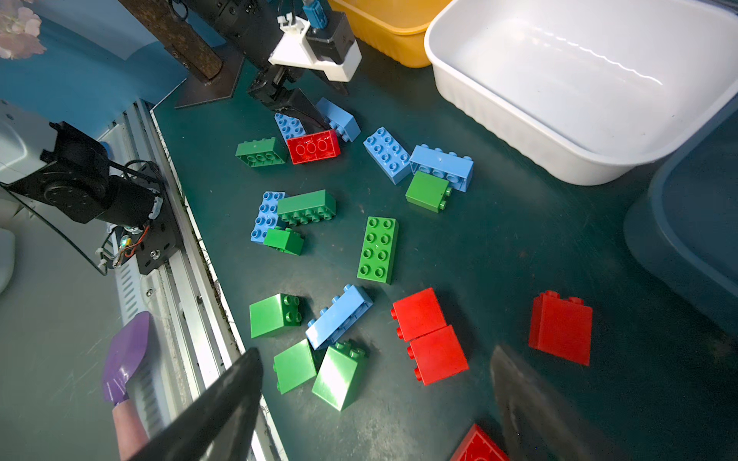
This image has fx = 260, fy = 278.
Input: Which side border of the image, right or left, has more space between it and the red lego seen at (559, 319)? Return JSON.
Output: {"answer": "left"}
Input: If a gradient fades the image to black at its top edge, which of the red lego seen at (559, 319) or the long green lego seen at (380, 236) would be dimmed more? Return JSON.
Output: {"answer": "the long green lego"}
Input: If the long green lego seen at (380, 236) and the red lego seen at (559, 319) were packed into a tray keeping their left-to-right order from the photo, which end would the red lego seen at (559, 319) go in, right or left? Return JSON.
Output: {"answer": "right"}
Input: To reach the white tub seen at (593, 82) from the image centre, should the gripper move towards or away from the image's right edge? Return JSON.
Output: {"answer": "towards"}
